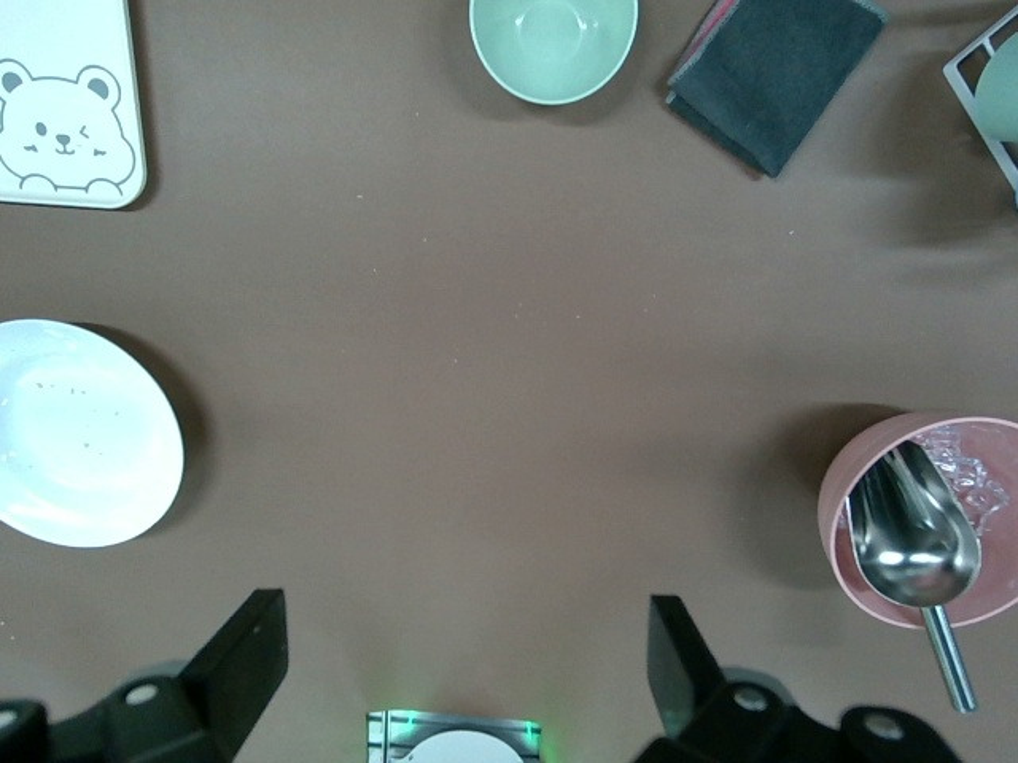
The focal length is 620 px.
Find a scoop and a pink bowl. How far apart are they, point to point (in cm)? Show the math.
Scoop: pixel (916, 549), depth ≈ 54.1 cm
Pink bowl: pixel (988, 437), depth ≈ 53.6 cm
Difference in the image plane ≈ 11.6 cm
Depth difference = 54.1 - 53.6 = 0.5 cm
Distance = √(difference in the image plane² + depth difference²) = √(11.6² + 0.5²) = 11.6 cm
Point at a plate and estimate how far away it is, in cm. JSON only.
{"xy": [89, 429], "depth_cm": 58.7}
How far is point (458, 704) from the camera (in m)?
0.69
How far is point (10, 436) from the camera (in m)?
0.59
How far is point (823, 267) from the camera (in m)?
0.54
